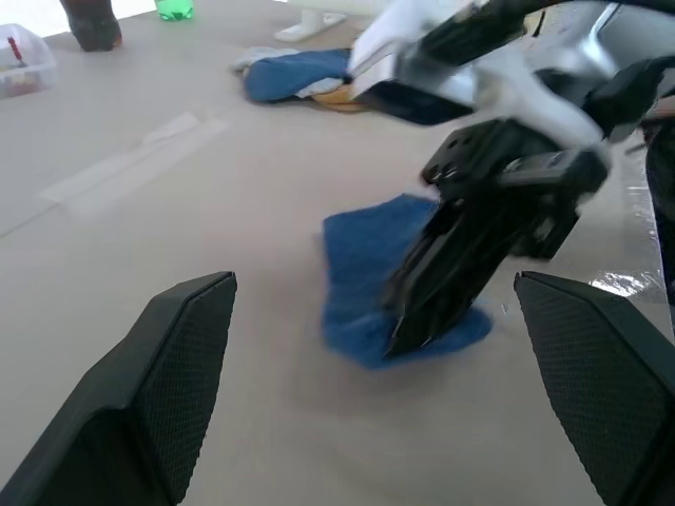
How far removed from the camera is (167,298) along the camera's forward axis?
80 millimetres

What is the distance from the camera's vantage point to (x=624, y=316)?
0.231 feet

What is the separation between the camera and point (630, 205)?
32.3cm

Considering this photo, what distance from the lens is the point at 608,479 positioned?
68mm

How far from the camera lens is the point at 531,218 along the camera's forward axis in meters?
0.17

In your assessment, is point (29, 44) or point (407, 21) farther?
point (29, 44)

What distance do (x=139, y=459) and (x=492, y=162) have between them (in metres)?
0.15

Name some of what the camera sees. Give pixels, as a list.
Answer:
- sock [369,274]

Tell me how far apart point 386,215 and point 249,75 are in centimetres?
27.0

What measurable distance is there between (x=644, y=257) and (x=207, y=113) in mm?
407

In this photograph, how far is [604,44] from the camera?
0.612 ft

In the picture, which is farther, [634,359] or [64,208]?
[64,208]

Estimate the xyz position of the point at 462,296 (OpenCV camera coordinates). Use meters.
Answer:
(0.050, 0.019, 0.176)

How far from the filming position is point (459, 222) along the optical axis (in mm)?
172

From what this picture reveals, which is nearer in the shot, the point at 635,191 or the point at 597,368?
the point at 597,368

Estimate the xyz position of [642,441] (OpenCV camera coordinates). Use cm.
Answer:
(4.5, 2.9, 6.1)

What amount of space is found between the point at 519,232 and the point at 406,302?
54 millimetres

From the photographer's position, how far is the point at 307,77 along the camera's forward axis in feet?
1.40
